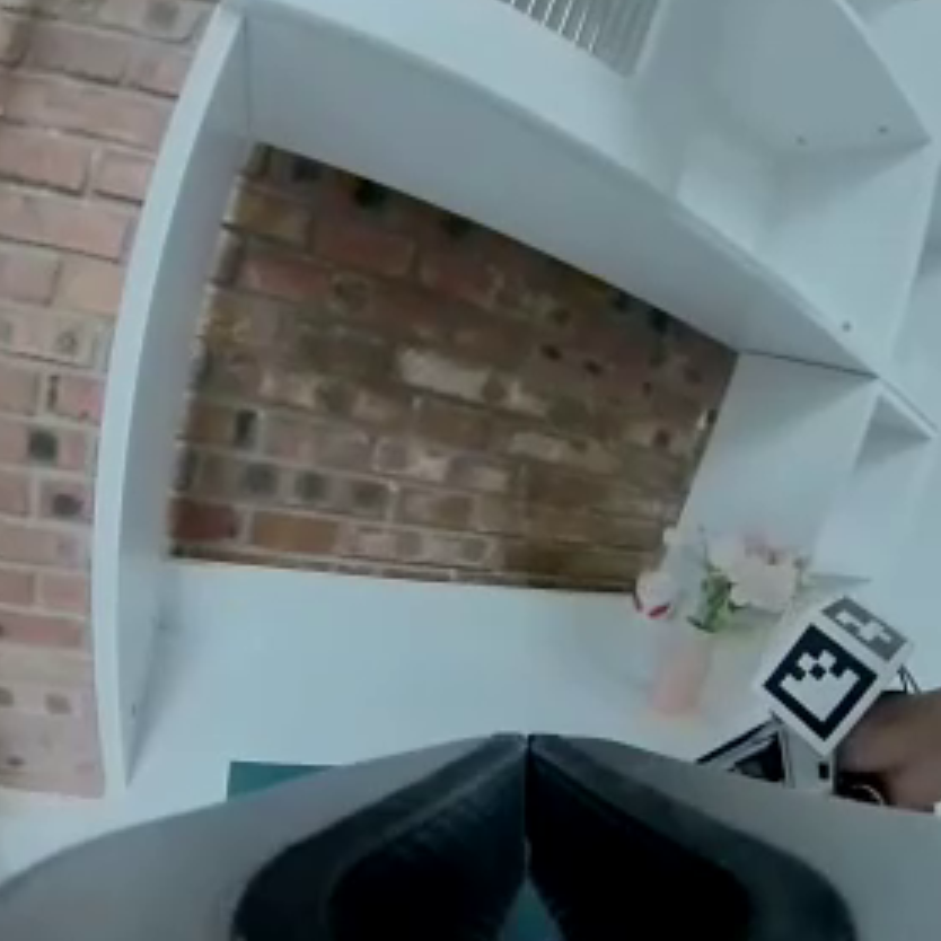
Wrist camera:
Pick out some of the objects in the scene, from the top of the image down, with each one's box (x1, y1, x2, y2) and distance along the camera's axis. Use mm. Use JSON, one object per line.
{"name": "white flower", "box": [731, 555, 802, 616], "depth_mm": 525}
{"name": "pink flower vase", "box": [650, 619, 714, 718], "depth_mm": 632}

